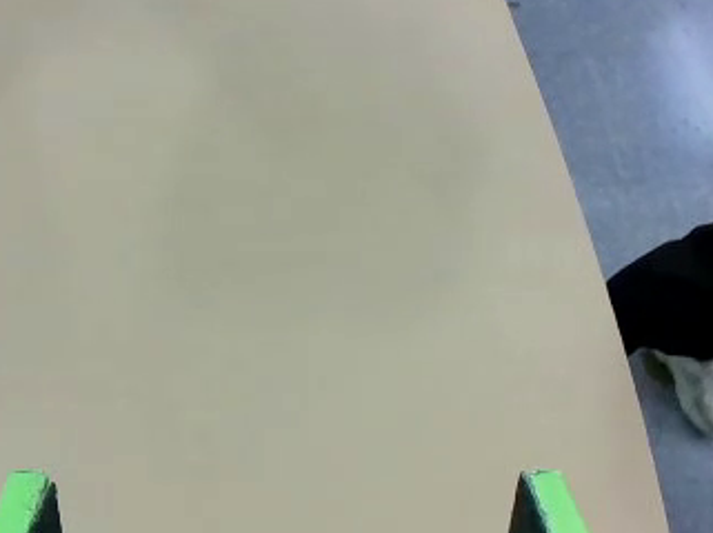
(1) what's the real distance point 703,143 to point 583,431
No need to be exact. Tell me briefly.
Solution: roughly 167 cm
(2) What depth would a depth sensor at the camera report for point 703,143? No need to be exact. Answer in a sentence.
Solution: It's about 202 cm away.
(3) What's the distance from my viewpoint to point 583,431? No need to be exact. Tell me briefly.
Solution: About 61 cm.
(4) distance from camera to point 214,23? No need to be exact. Tell me briefly.
Solution: Around 65 cm.
